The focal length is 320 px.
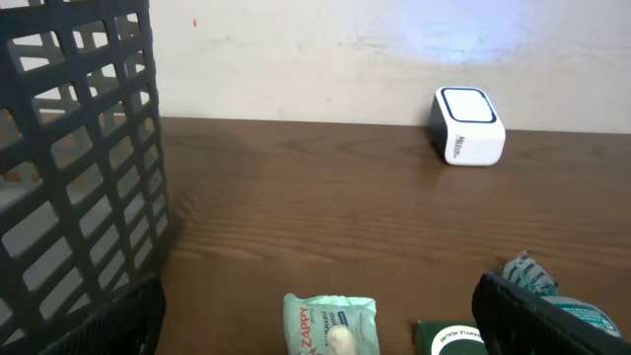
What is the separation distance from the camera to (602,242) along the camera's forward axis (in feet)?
1.166

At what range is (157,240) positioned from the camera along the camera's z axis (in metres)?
0.302

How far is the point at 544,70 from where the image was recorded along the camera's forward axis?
54.7 cm

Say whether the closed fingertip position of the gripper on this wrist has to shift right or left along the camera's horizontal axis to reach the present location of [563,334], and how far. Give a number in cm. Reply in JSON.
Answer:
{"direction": "right", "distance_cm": 5.0}

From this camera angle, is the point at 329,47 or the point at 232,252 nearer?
the point at 232,252

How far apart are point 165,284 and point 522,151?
0.557 m

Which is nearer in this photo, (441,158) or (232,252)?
(232,252)

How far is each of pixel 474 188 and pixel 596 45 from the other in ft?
1.162

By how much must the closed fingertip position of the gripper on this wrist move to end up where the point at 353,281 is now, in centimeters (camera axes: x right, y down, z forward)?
(3.4, 6.2, 20.2)

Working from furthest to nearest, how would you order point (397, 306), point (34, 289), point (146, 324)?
1. point (397, 306)
2. point (34, 289)
3. point (146, 324)

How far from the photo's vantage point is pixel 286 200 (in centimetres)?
39.4

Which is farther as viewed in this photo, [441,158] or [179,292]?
[441,158]

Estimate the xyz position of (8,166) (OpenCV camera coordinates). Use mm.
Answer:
(-125, -5, 128)

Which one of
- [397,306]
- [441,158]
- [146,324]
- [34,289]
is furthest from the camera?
[441,158]

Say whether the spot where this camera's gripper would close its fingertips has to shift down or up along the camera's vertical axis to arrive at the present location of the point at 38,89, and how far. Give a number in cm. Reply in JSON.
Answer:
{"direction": "up", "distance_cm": 7.2}

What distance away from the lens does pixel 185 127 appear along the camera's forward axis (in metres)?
0.549

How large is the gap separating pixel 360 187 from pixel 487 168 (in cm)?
21.1

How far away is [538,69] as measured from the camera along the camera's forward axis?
1.790 feet

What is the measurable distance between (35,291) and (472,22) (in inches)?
23.76

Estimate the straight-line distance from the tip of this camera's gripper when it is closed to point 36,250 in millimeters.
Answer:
144

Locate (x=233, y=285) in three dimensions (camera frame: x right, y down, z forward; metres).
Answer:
(-0.077, 0.097, 0.289)

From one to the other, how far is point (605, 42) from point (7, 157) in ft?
2.464

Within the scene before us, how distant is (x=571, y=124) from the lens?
1.969ft

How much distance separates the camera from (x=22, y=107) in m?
0.130

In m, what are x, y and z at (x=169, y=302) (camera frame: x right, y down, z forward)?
(-0.127, 0.106, 0.271)

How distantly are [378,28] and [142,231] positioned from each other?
0.447m

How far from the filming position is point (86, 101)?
16.9 centimetres
